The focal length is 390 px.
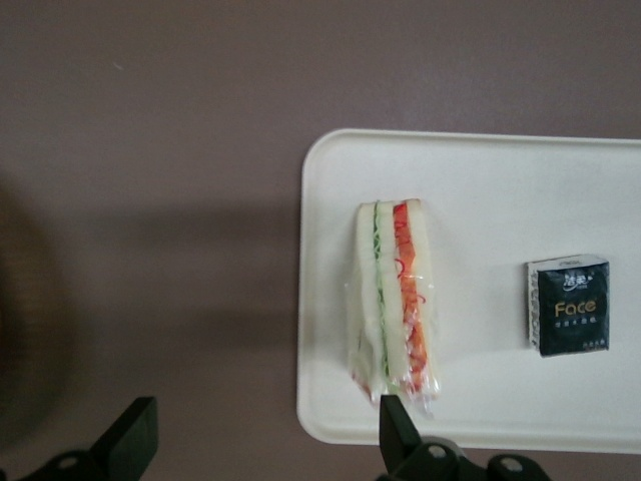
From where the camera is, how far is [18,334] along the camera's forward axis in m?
0.332

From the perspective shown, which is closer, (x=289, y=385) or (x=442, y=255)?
(x=442, y=255)

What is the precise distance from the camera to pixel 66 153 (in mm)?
305

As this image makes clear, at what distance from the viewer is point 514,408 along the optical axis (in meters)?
0.341

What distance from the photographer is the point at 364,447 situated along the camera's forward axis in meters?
0.352

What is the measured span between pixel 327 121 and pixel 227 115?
76mm

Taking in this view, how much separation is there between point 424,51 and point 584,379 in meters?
0.306

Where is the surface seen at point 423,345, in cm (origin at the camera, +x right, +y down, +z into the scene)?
(6.4, 6.3, 24.7)

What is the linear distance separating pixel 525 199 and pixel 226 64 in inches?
10.02

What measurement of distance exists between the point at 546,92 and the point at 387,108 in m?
0.121

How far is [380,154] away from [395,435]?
0.225 metres

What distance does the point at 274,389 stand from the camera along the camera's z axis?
13.45 inches

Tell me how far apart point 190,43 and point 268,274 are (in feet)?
0.609

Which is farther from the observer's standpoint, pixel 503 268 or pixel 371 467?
pixel 371 467

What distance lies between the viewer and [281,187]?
0.308m

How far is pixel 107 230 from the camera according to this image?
1.036ft

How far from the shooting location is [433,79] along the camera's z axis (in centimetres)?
29.2

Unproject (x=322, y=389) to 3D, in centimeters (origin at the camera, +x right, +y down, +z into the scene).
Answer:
(-0.1, 12.5, 33.7)

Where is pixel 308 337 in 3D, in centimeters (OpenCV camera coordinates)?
(-1.2, 7.7, 32.8)

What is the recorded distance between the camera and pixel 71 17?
28.6 cm

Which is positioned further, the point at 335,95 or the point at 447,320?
the point at 447,320
